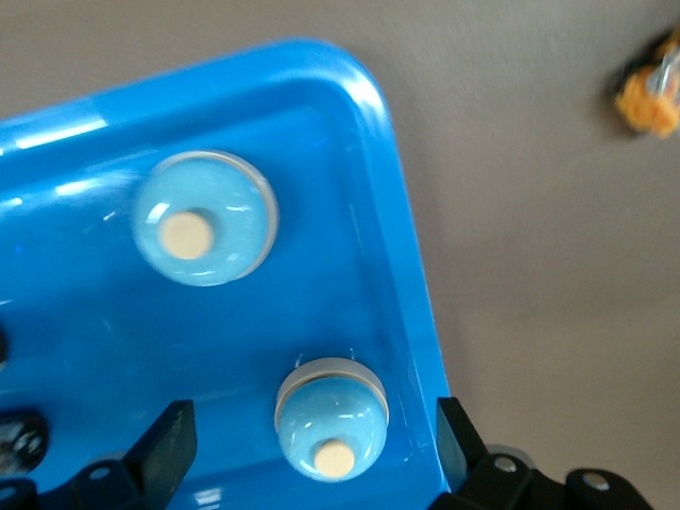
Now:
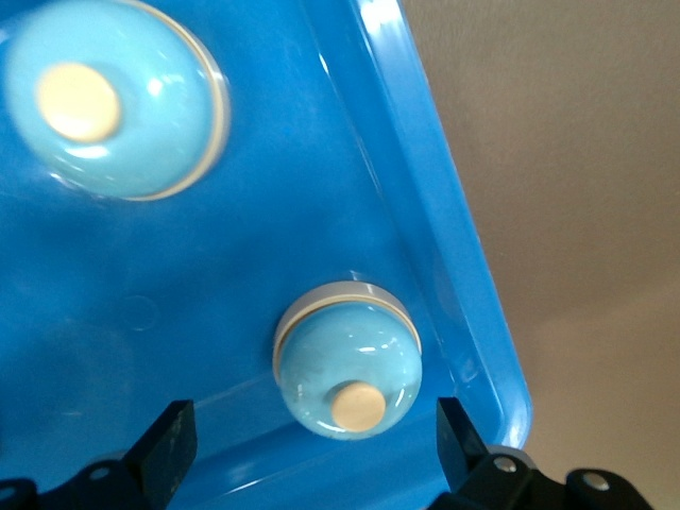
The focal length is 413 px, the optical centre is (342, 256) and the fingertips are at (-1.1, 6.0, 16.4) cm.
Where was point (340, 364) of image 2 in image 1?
[326, 424]
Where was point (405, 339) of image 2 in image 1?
[376, 410]
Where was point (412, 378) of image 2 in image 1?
[378, 441]
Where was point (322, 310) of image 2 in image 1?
[319, 380]
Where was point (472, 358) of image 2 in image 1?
[425, 430]
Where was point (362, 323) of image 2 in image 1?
[347, 395]
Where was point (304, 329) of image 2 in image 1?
[303, 392]
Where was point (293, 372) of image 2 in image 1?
[290, 423]
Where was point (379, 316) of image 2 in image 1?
[360, 390]
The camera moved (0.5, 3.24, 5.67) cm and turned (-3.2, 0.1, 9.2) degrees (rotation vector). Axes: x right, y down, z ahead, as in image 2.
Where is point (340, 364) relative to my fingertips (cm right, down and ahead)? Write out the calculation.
Same point in image 1: (326, 424)
Lens distortion: small
Corrected for the turn = (326, 424) rotated by (3.2, -0.1, -9.2) degrees = (350, 398)
Disparity in y = 398 - 364 = 34 px
Pixels from centre = 398 - 256 = 142 px
Depth = (focal length * move down - pixels from centre * move ahead) / disparity = (413 * 3.24 - 142 * 5.67) / 34 = (1338.12 - 805.14) / 34 = 532.98 / 34 = 15.7 cm
Right of the camera = (x - centre x) * depth / focal length = (340 - 342) * 15.7 / 413 = -0.1 cm
Down from the camera = (y - centre y) * depth / focal length = (364 - 256) * 15.7 / 413 = 4.1 cm
Offset = (right, down, depth) - fingertips = (-0.1, 4.1, 15.7) - (-1.1, 6.0, 16.4) = (1.0, -1.9, -0.7) cm
Would the fingertips close on that exact spot? no
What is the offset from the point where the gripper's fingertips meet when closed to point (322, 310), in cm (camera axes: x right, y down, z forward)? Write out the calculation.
Same point in image 1: (319, 380)
Lens distortion: small
Corrected for the turn = (319, 380) rotated by (3.2, -0.1, -9.2) degrees = (337, 357)
Disparity in y = 357 - 310 = 47 px
Pixels from centre = 357 - 256 = 101 px
Depth = (focal length * move down - pixels from centre * move ahead) / disparity = (413 * 3.24 - 101 * 5.67) / 47 = (1338.12 - 572.67) / 47 = 765.45 / 47 = 16.3 cm
Right of the camera = (x - centre x) * depth / focal length = (322 - 342) * 16.3 / 413 = -0.8 cm
Down from the camera = (y - centre y) * depth / focal length = (310 - 256) * 16.3 / 413 = 2.1 cm
Offset = (right, down, depth) - fingertips = (-0.8, 2.1, 16.3) - (-1.1, 6.0, 16.4) = (0.3, -3.9, -0.1) cm
Would the fingertips close on that exact spot? no
